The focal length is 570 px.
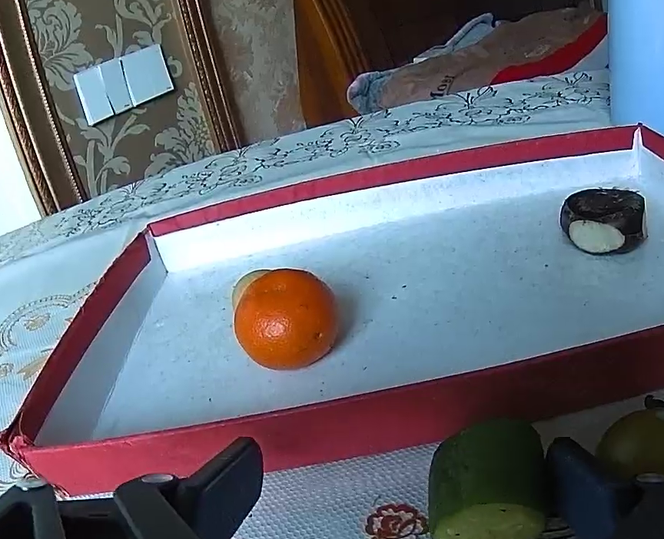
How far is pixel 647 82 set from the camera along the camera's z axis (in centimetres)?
36.8

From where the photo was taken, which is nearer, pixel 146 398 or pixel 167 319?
pixel 146 398

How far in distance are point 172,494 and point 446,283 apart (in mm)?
191

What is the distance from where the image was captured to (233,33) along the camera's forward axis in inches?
43.41

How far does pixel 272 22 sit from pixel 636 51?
96.2cm

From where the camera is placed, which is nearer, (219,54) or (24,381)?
(24,381)

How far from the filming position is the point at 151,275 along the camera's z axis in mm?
336

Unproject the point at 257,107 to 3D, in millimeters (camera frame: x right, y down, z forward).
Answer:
(-161, -341, 1181)

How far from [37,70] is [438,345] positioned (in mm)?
809

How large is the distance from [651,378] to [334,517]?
0.376 feet

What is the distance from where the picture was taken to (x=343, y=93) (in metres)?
1.176

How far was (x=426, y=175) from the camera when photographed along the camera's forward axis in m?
0.332

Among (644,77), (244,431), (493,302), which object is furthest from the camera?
(644,77)

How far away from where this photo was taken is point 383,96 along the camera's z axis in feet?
3.597

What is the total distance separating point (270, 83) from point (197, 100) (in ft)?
0.772

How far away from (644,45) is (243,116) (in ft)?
2.976

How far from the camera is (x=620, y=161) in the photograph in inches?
12.57

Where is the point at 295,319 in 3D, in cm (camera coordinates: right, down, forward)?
(-1.4, 1.9, 22.5)

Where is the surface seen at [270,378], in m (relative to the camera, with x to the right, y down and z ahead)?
(-0.026, 0.045, 0.238)

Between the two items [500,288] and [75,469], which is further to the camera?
[500,288]

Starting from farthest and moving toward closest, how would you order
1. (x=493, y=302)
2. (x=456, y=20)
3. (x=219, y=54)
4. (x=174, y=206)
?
(x=456, y=20) → (x=219, y=54) → (x=174, y=206) → (x=493, y=302)

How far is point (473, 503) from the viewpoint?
0.426 ft

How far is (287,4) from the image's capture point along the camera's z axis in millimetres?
1197
